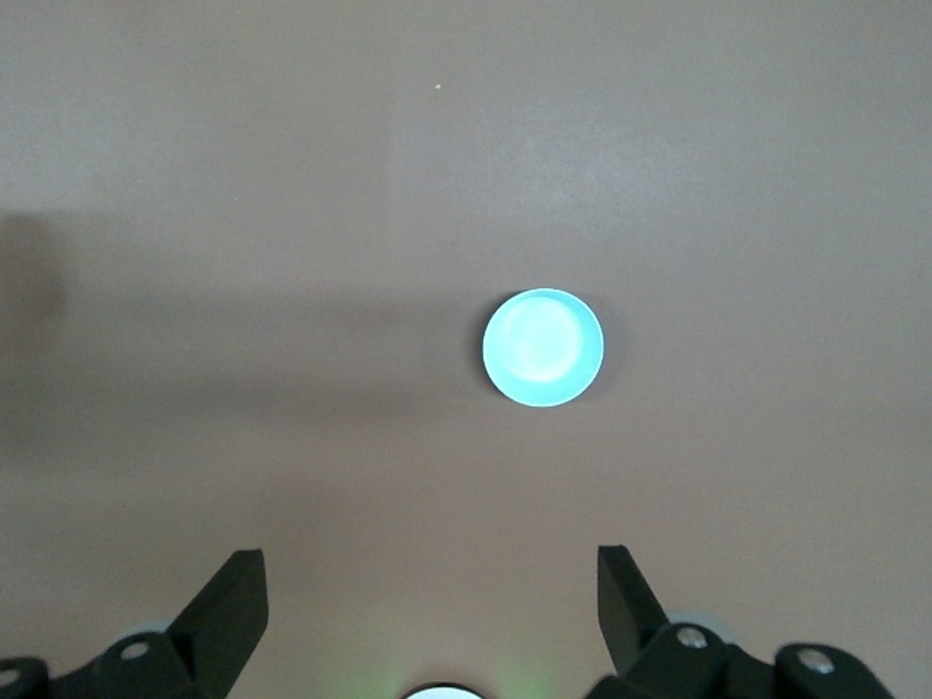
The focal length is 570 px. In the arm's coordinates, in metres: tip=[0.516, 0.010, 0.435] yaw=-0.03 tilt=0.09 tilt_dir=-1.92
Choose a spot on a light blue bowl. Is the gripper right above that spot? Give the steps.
Light blue bowl: at (542, 342)
Where the gripper would land: (466, 325)
Error right in the picture ≈ 0.079 m
Error up in the picture ≈ -0.019 m
Picture right, in the arm's axes = (cos(yaw), sin(yaw)) = (cos(-0.03), sin(-0.03)) = (1.000, -0.030)
Picture up, in the arm's axes = (-sin(yaw), cos(yaw)) = (0.030, 1.000)
Move = error right × picture right + error up × picture up = 0.079 × (1.000, -0.030) + (-0.019) × (0.030, 1.000) = (0.078, -0.021) m
Target = tip + move = (0.516, 0.010) + (0.078, -0.021) = (0.594, -0.011) m
Distance to move = √(0.078² + (-0.021)²) = 0.081 m
Lined up (within 0.02 m)? 0.081 ≥ 0.02, so no
